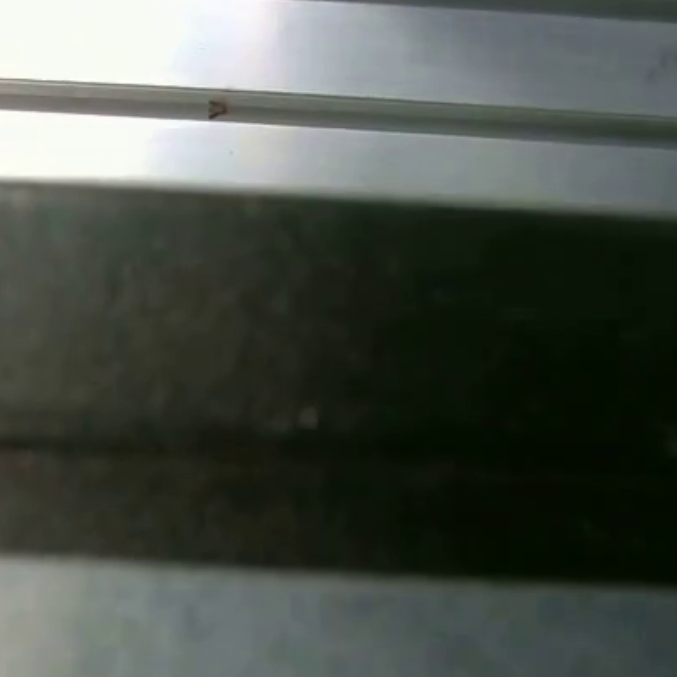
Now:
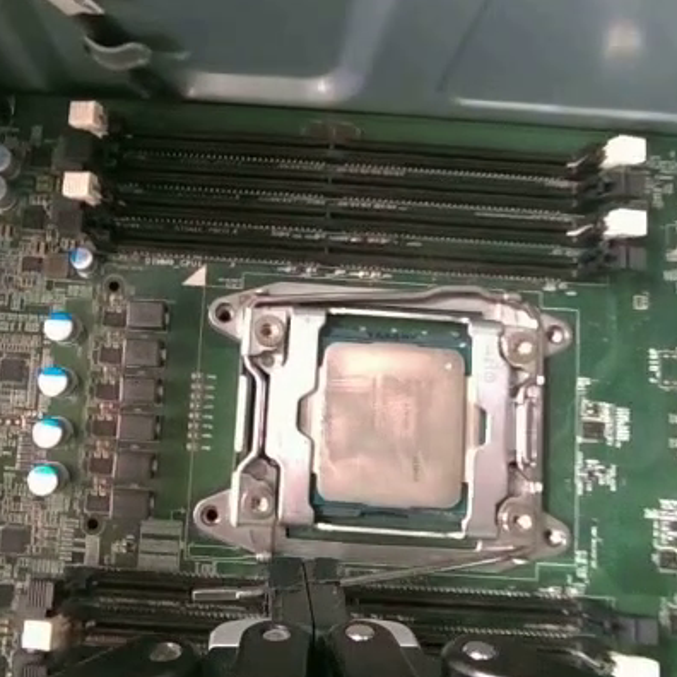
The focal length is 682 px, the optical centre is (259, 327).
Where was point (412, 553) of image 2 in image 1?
out of view
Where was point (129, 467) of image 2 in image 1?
out of view
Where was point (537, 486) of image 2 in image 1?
out of view
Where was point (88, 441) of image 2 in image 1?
out of view
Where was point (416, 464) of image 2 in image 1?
out of view
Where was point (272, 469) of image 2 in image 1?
out of view
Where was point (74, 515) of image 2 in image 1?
out of view
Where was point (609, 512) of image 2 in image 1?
out of view
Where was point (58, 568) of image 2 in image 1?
out of view
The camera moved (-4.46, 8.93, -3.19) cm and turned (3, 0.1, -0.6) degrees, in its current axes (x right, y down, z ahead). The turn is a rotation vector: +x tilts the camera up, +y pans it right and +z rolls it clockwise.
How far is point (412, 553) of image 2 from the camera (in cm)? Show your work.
In image 1: out of view, so can't triangulate
Depth ≈ 18.2 cm
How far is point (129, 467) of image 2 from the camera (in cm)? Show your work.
In image 1: out of view, so can't triangulate
Depth ≈ 18.0 cm
